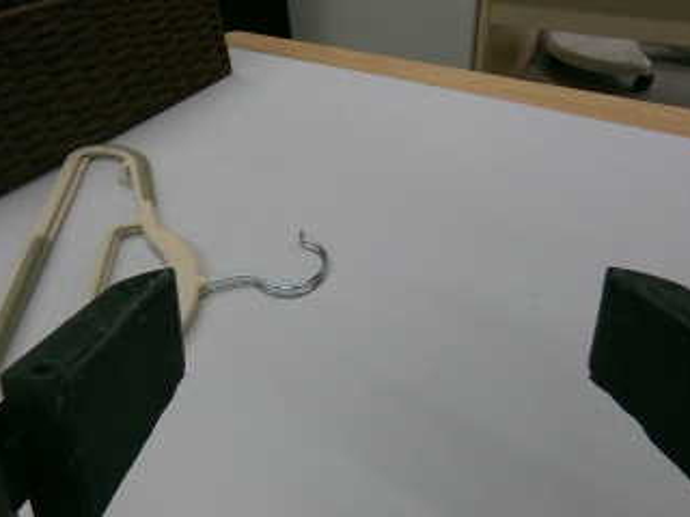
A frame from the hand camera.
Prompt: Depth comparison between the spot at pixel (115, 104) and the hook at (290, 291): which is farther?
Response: spot at pixel (115, 104)

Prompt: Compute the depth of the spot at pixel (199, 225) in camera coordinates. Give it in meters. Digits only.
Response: 0.348

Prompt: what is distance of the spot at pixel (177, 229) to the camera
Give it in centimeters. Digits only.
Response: 34.6

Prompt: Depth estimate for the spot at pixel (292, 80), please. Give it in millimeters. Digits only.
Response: 522

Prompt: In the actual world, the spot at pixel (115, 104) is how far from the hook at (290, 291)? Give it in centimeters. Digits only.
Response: 29.5

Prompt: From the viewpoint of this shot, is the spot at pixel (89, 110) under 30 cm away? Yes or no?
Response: no

